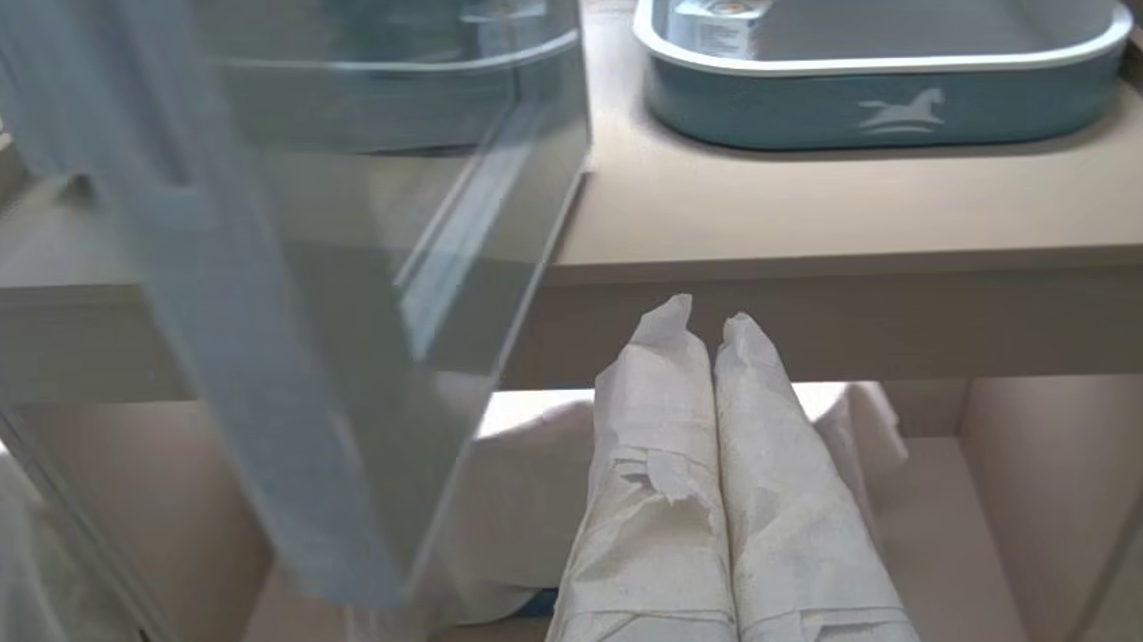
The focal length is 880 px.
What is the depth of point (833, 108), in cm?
58.7
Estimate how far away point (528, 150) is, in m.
0.478
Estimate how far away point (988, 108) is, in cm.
58.2
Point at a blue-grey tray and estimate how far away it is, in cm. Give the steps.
Pixel: (887, 73)
Edge pixels: (640, 45), (1126, 45)
Size in pixels = 1126 - 640 = 486 px
True size ≈ 32.4 cm
Distance = focal length * true size / size in pixels = 880 * 32.4 / 486 = 58.7 cm
